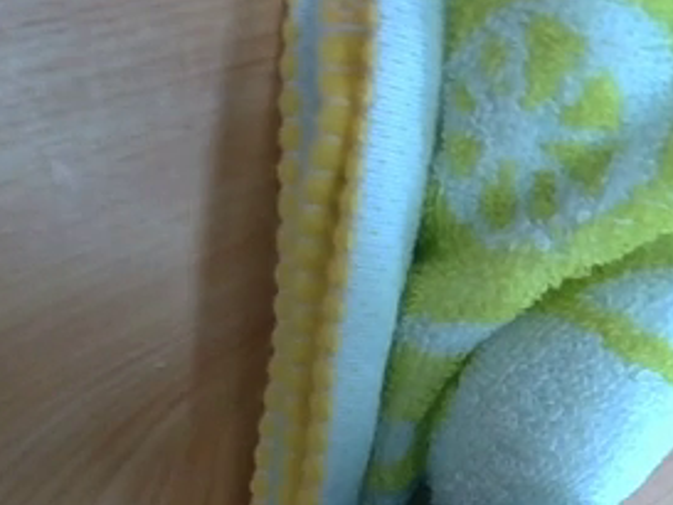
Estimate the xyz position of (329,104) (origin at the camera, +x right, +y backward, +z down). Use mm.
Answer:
(0, -122, -18)

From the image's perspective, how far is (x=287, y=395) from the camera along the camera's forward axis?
0.131 meters

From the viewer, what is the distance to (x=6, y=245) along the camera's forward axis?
0.368ft

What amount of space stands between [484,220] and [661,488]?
14.1 cm

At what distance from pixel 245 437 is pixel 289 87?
0.049 metres

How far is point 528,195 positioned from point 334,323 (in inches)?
1.16

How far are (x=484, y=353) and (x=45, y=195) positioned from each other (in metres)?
0.053

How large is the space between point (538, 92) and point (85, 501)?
7.5 cm

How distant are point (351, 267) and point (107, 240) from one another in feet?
0.093

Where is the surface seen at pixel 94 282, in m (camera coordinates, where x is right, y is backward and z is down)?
(-0.028, -0.119, 0.004)

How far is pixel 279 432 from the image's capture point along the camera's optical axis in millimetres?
132

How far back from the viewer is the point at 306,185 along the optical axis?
124 mm

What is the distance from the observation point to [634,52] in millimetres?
103

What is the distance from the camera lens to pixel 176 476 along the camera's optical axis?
5.25 inches

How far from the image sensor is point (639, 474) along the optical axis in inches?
4.62

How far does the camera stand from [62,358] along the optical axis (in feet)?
0.391

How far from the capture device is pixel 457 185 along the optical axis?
0.119m

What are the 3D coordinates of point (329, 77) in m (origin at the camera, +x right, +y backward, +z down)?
(0.000, -0.122, -0.021)
